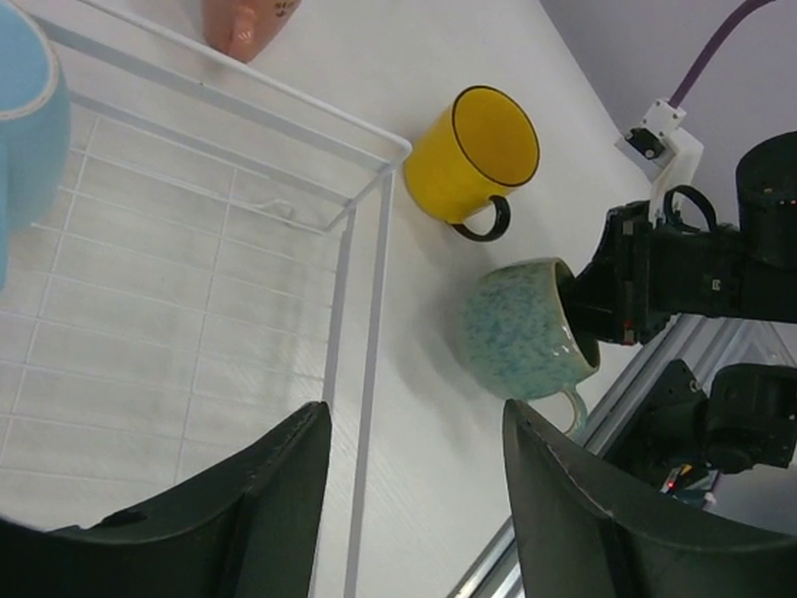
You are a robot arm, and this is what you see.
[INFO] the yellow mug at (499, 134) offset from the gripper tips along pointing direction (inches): 14.7
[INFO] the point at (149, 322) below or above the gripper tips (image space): above
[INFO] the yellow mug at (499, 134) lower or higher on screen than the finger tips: higher
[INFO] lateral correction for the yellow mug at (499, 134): right
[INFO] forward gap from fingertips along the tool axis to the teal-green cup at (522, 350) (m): 0.180
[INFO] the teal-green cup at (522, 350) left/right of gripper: right
